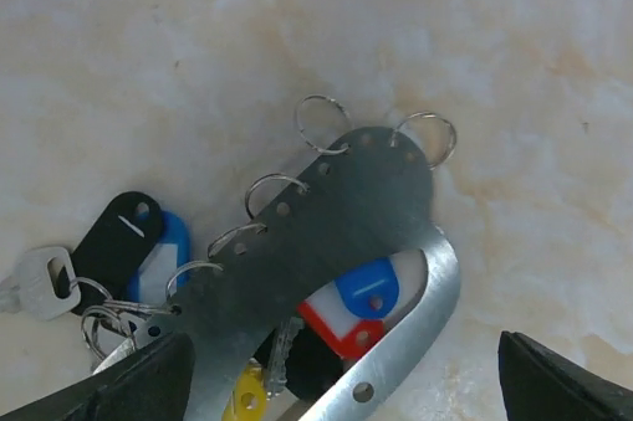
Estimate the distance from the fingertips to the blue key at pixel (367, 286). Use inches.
The gap from the gripper tips to the blue key at pixel (367, 286) is around 2.0 in.
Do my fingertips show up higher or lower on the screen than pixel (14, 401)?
The fingertips are higher in the image.
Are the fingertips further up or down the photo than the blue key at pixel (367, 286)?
In the photo, the fingertips appear further down.
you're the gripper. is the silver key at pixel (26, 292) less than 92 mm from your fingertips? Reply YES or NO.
NO
